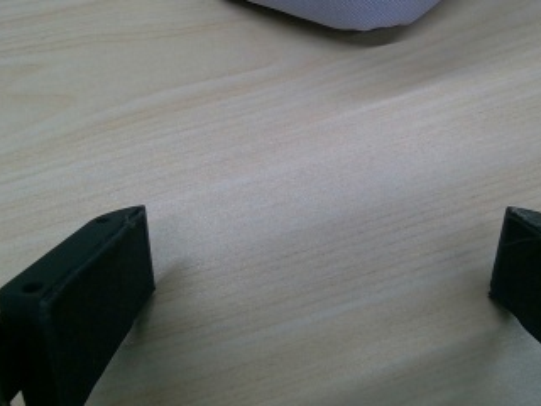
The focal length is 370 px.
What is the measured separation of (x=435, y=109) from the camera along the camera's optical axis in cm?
12.7

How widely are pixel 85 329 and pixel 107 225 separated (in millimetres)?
22

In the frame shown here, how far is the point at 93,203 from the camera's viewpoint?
11.9cm

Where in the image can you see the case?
(345, 9)

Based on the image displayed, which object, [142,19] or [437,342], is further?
[142,19]

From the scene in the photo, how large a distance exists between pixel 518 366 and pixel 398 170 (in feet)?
0.207

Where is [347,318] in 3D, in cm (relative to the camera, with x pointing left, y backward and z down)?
(-2.1, -9.8, 3.1)

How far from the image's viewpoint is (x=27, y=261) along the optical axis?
112 mm

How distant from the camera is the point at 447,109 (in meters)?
0.126

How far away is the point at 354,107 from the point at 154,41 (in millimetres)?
85

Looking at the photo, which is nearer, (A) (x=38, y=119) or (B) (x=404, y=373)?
(B) (x=404, y=373)

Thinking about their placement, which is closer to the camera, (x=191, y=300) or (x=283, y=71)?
(x=191, y=300)

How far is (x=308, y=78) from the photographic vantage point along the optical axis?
0.136 metres

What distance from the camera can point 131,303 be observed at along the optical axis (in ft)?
0.270

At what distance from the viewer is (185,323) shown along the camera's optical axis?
101 mm

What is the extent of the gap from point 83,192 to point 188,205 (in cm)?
3.5

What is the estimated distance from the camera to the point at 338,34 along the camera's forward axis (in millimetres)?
146

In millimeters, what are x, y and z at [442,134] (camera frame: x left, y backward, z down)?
(-58, -122, -23)
